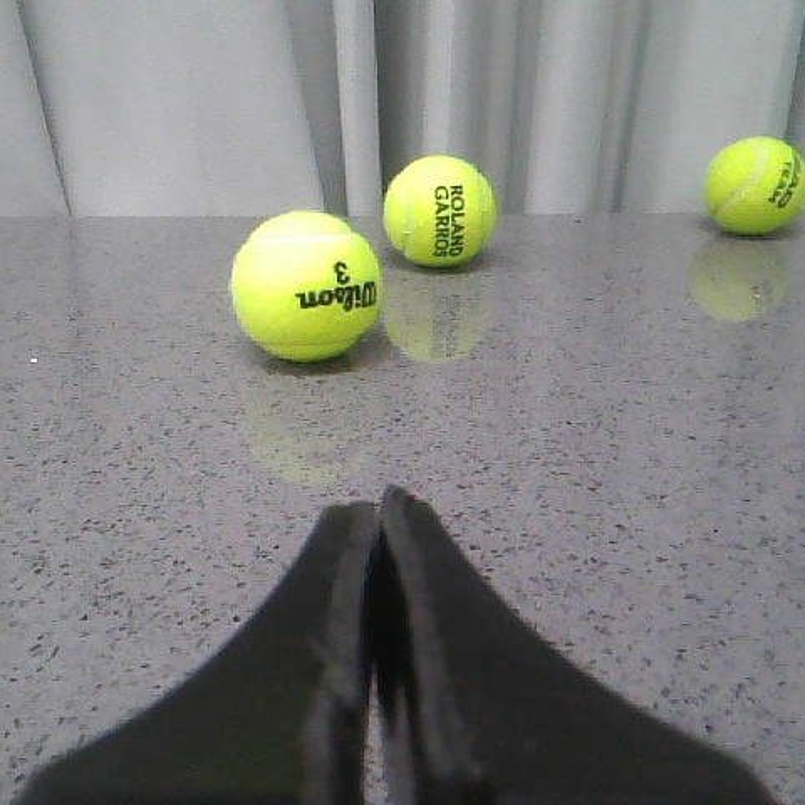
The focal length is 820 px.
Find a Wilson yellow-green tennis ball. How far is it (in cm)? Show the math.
Pixel: (304, 285)
Edge pixels: (230, 286), (379, 286)
Apparent size = 379 - 230 = 149 px
Actual size ≈ 6.6 cm
Depth = focal length * actual size / apparent size = 820 * 6.6 / 149 = 36.3 cm
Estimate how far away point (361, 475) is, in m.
0.292
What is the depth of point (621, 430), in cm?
32.1
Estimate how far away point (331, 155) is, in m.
0.638
